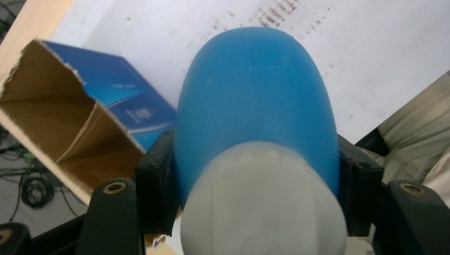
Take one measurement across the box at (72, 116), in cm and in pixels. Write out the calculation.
Real size ≈ 19.1 cm
Edges: (36, 153), (127, 62)
Apparent size = sqrt((127 - 36)^2 + (153 - 62)^2) = 129 px
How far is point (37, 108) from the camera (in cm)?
30.7
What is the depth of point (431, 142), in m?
0.443
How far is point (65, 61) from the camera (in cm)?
26.1
